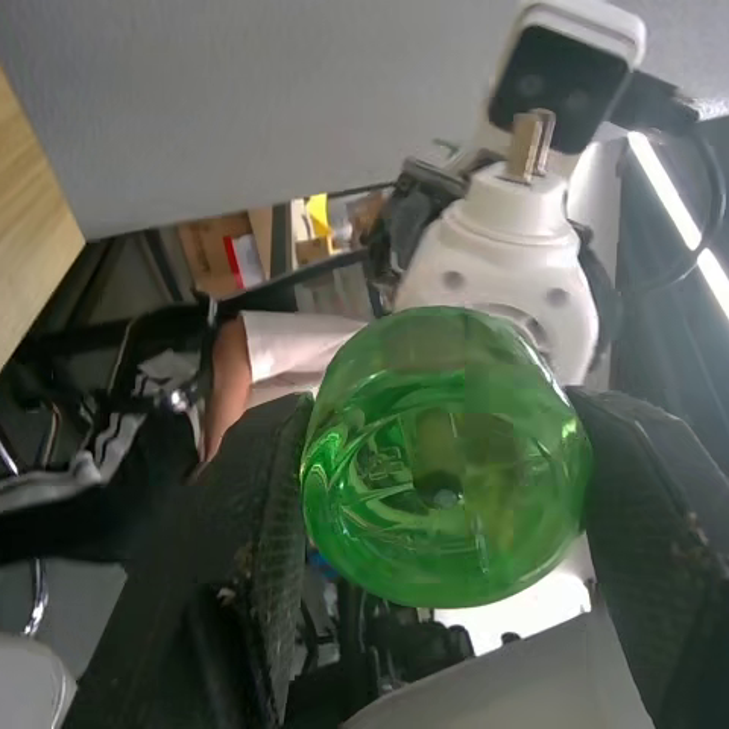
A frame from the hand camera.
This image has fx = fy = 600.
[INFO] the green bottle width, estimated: 40mm
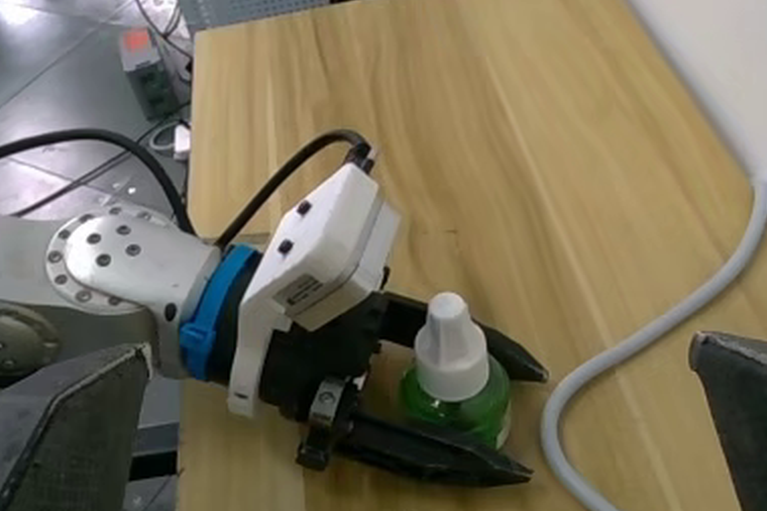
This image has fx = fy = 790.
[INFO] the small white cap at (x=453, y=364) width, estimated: 28mm
